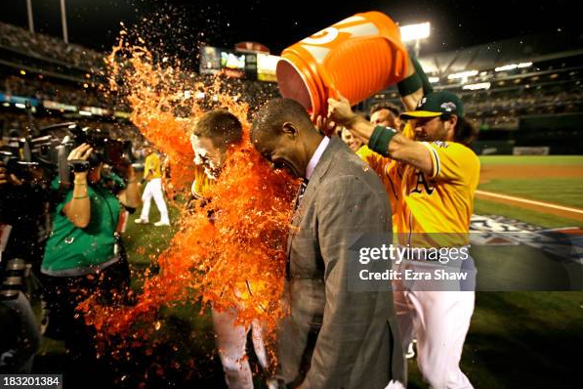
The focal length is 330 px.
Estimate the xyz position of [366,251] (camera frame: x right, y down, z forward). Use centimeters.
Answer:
(29, 22, 126)

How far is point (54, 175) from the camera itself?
8.79ft

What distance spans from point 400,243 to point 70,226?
2.58 metres

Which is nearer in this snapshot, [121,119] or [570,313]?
[570,313]

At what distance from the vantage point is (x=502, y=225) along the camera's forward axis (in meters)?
8.06

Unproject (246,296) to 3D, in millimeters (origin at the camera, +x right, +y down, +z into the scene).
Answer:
(-314, 712, 2328)

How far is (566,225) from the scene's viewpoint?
27.6 ft

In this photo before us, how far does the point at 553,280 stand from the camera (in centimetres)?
466

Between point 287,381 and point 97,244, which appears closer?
point 287,381

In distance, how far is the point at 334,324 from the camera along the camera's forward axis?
1.24 m

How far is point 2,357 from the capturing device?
2133 millimetres

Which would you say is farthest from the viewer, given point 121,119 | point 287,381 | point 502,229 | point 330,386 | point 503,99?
point 503,99

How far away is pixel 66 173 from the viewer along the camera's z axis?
2491 mm

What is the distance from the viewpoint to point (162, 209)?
8413 millimetres

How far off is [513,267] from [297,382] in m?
5.14

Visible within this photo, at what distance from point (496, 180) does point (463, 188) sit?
18750 mm

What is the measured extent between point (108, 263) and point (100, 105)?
129ft

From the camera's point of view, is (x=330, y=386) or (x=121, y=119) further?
(x=121, y=119)

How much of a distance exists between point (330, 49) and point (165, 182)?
681cm

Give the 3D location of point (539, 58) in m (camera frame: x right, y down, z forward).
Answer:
(28.25, -15.52, 37.84)

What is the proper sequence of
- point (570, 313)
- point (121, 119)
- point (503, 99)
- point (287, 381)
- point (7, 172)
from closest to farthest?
point (287, 381)
point (7, 172)
point (570, 313)
point (121, 119)
point (503, 99)

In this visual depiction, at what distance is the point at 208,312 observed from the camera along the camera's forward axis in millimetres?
4230

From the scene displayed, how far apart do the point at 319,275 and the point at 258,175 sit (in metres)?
1.00
